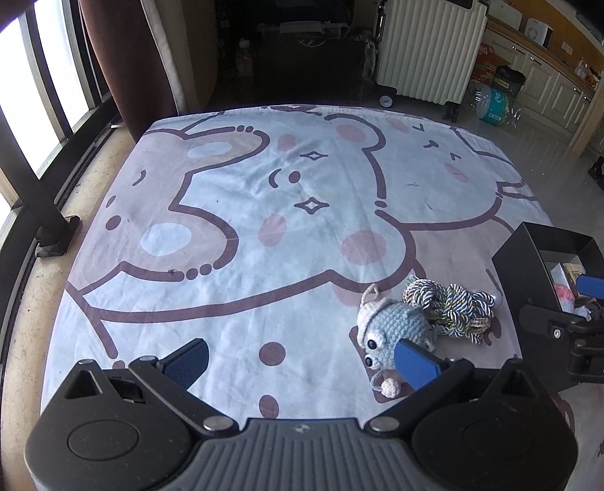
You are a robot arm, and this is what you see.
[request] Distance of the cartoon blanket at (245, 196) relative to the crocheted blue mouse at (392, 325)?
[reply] 0.218m
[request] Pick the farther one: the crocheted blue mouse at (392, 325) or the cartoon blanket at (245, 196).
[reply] the cartoon blanket
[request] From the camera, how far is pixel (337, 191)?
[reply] 0.320m
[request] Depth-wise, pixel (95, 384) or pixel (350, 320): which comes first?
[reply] pixel (95, 384)
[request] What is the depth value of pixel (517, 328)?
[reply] 0.231m
